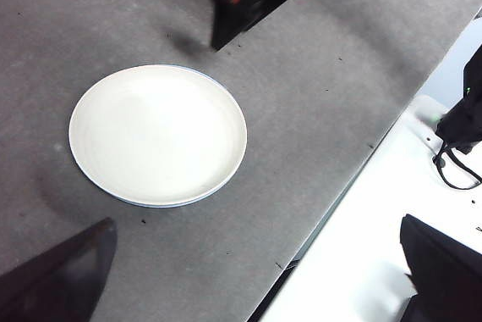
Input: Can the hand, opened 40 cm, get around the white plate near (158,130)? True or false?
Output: True
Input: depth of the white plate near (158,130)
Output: 48.2 cm
